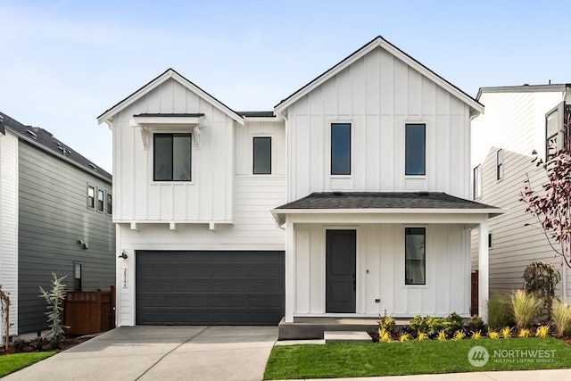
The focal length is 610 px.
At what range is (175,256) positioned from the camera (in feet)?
57.8

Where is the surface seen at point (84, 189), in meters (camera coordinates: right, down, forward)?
(-7.48, -0.03, 22.50)

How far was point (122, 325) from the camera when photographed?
17.4 m

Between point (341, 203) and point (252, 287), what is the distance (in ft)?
14.0

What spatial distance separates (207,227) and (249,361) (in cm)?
648

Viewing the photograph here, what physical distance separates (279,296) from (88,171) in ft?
31.6

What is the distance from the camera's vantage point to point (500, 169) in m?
19.5

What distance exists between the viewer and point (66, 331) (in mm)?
17297

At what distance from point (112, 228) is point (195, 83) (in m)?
11.0

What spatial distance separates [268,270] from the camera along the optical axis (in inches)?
690

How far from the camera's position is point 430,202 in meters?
15.0

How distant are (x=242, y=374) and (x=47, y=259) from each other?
11078mm

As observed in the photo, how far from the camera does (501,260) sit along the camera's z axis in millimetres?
19422

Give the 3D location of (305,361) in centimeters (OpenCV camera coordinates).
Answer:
(37, 314, 1109)

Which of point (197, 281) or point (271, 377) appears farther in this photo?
point (197, 281)

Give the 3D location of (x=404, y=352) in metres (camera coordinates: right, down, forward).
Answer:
(2.24, 3.03, 11.38)

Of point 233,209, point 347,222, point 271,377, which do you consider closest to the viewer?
point 271,377

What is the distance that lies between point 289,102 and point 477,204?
219 inches

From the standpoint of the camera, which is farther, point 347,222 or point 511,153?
point 511,153

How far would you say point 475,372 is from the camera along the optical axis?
1016 centimetres

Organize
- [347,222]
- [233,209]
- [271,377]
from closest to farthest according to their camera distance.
[271,377]
[347,222]
[233,209]

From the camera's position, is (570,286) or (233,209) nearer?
(570,286)

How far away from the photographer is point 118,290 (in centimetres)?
1747
